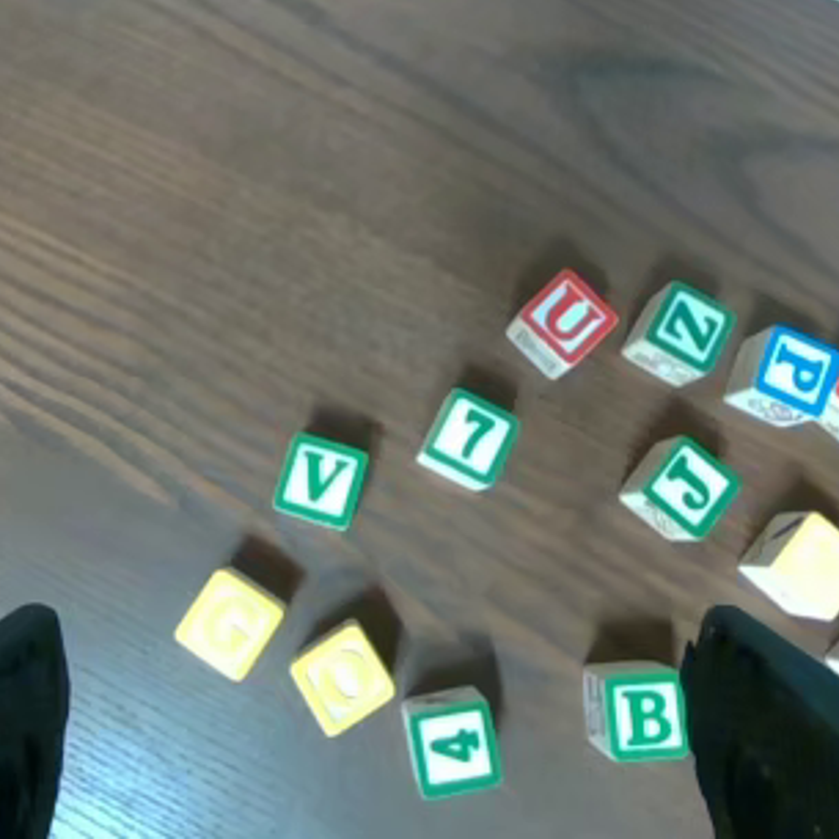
[request] Which horizontal direction in the camera image points from the yellow cube seen at (232, 620) toward the green-edged cube seen at (452, 733): left or right?
[reply] right
[request] In a mirrored copy of the camera image, which side of the green-edged cube seen at (452, 733) would the yellow cube seen at (232, 620) appear on: left or right?
[reply] right
